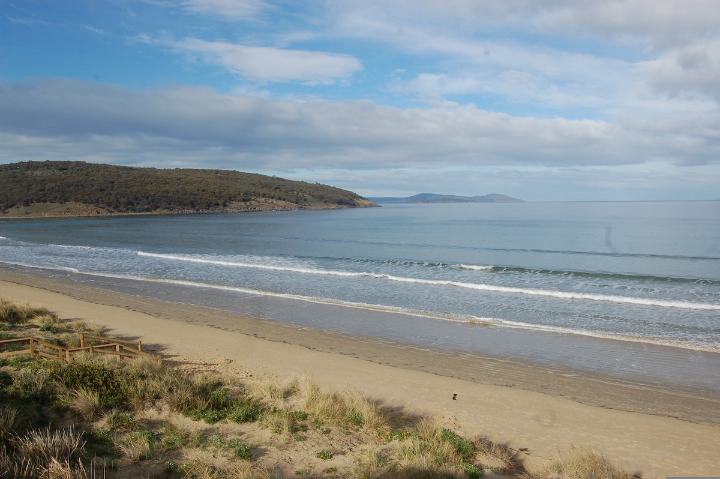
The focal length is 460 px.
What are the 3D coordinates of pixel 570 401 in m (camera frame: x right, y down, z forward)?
(4.04, 3.11, 8.89)

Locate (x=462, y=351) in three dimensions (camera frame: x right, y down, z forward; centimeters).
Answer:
(269, 293, 1210)

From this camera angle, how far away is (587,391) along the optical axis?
9469mm

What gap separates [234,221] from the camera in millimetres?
78000

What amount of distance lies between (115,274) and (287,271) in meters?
9.19

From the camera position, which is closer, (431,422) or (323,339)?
(431,422)

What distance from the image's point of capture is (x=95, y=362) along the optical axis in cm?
822

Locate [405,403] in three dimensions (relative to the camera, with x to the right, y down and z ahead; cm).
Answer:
(84, 306, 862)

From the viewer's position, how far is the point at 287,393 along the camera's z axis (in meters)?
8.59

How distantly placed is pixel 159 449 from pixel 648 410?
8335 mm

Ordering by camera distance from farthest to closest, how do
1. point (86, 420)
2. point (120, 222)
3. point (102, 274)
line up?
point (120, 222) → point (102, 274) → point (86, 420)

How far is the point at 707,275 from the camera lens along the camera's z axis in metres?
22.9

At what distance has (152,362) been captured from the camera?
888 centimetres

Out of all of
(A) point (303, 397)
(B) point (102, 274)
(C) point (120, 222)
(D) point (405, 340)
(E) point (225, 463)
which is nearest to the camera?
(E) point (225, 463)

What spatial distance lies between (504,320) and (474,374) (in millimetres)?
5304

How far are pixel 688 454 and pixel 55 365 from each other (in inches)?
402

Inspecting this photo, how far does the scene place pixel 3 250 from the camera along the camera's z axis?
36188 millimetres

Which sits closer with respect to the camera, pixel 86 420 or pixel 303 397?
pixel 86 420

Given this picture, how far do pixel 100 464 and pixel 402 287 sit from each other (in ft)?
54.7

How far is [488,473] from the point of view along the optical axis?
19.4 ft

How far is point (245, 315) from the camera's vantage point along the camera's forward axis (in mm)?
16047

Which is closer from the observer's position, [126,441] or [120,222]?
[126,441]

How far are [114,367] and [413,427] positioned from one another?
5.35 metres
